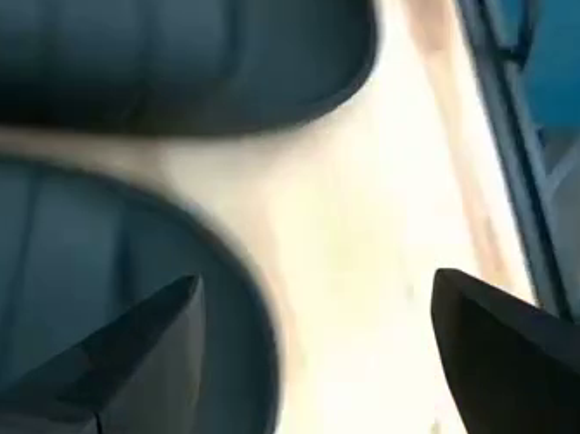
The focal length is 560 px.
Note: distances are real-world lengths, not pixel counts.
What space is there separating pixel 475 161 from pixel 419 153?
0.083ft

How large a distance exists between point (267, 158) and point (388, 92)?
57mm

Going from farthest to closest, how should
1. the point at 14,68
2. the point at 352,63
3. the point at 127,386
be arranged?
1. the point at 352,63
2. the point at 14,68
3. the point at 127,386

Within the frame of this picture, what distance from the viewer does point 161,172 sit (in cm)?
19.7

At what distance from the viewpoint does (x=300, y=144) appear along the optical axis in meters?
0.21

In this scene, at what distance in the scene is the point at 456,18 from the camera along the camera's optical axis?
23.5 centimetres

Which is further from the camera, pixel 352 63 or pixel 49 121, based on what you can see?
pixel 352 63

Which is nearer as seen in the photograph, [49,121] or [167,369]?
[167,369]

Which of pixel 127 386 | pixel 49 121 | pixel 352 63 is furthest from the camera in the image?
pixel 352 63

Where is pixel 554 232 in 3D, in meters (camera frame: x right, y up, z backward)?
(0.112, -0.006, -0.240)

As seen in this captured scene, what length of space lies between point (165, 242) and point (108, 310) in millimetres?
31

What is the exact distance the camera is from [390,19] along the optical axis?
0.23 meters

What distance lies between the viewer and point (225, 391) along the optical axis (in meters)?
0.17

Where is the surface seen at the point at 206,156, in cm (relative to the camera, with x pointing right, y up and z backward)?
(-3.0, 2.2, -20.1)

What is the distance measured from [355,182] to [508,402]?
0.14 meters

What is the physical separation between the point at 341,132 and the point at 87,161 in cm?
9.5

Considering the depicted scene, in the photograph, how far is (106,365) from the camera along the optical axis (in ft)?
0.22

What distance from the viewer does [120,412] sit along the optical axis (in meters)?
0.06

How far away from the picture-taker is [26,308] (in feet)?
0.44

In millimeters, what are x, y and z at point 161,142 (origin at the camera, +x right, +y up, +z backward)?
(-46, 27, -197)

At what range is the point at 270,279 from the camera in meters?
0.20

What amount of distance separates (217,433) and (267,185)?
8.6 centimetres

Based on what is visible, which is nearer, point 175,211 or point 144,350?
point 144,350
